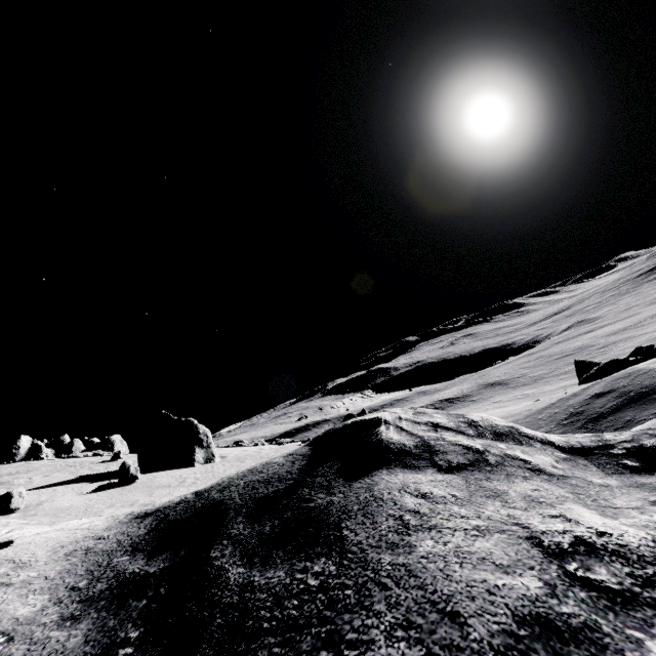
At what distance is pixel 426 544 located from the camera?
2.80 m

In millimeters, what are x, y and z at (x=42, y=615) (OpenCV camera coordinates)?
(-2983, 3005, 3428)

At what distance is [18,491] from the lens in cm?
922

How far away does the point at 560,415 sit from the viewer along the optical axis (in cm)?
838

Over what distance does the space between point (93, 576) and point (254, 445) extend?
24143 millimetres

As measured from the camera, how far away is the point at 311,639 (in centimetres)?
228

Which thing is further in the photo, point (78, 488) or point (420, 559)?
point (78, 488)

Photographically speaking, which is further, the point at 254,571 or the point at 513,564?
the point at 254,571

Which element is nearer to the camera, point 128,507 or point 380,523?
point 380,523

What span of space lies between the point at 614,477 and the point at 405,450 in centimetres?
257

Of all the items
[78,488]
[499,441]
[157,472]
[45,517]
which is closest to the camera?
[499,441]

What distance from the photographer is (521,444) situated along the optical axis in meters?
4.85

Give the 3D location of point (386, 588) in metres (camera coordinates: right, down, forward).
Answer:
(0.44, 1.95, 2.45)

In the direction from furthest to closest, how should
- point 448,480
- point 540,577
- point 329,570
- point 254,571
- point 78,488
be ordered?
1. point 78,488
2. point 448,480
3. point 254,571
4. point 329,570
5. point 540,577

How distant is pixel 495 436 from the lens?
200 inches

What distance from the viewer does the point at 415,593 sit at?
237cm

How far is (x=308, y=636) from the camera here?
2303 mm

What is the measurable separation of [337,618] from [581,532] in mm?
2127

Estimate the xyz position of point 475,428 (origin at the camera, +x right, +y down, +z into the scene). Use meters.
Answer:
(2.35, 1.61, 5.24)

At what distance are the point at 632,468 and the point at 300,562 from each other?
14.3 feet

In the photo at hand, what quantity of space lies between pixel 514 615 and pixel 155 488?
1149cm

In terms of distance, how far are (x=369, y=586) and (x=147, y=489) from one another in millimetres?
10787

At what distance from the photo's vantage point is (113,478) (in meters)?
12.9
